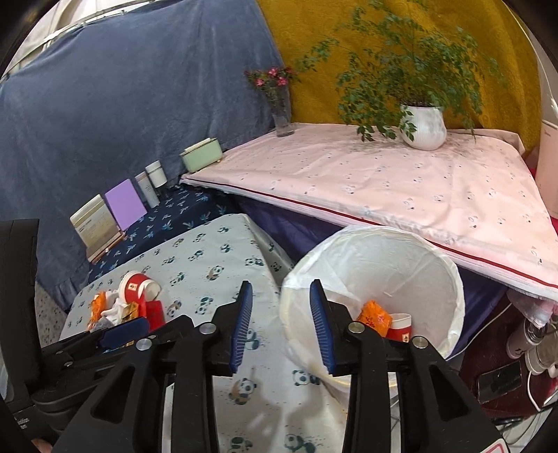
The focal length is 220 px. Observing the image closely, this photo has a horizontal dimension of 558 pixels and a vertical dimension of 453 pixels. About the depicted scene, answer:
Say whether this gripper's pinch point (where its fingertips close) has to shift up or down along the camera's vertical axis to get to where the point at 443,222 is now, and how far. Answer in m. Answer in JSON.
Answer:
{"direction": "up", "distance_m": 0.055}

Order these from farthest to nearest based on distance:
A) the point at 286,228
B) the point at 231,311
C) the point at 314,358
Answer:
the point at 286,228 → the point at 314,358 → the point at 231,311

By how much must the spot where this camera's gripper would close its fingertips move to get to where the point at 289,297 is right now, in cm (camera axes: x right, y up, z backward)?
(1.1, -4.7, -15.0)

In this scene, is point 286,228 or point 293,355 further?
point 286,228

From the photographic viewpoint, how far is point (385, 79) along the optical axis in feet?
1.532

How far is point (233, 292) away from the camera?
0.329 metres

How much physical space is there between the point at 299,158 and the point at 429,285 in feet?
1.790

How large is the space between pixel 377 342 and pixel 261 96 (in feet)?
4.320

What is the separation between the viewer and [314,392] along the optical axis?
0.180 m

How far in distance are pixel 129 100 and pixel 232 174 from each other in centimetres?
71.0

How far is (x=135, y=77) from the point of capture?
645 mm

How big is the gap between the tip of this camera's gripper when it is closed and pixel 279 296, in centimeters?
20.0

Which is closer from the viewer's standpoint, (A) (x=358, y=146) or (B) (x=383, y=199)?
(B) (x=383, y=199)

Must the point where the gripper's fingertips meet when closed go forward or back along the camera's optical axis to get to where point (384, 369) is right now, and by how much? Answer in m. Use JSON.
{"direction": "back", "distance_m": 0.077}

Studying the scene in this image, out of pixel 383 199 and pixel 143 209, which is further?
pixel 143 209

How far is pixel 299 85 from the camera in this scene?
94.5 centimetres

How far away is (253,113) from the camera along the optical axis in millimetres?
1114

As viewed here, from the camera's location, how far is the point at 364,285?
389 millimetres

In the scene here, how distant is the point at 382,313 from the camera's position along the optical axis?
36.6 centimetres

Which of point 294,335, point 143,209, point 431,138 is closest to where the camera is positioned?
point 294,335

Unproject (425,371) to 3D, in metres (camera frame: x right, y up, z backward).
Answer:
(0.048, -0.045, -0.048)

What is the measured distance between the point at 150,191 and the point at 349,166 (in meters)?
0.927

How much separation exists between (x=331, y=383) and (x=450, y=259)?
221 millimetres

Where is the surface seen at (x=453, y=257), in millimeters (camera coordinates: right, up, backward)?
(251, -33, -240)

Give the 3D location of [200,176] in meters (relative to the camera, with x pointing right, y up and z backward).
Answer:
(-0.332, 0.241, -0.833)

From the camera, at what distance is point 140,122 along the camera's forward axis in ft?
2.556

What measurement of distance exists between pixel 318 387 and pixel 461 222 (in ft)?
1.021
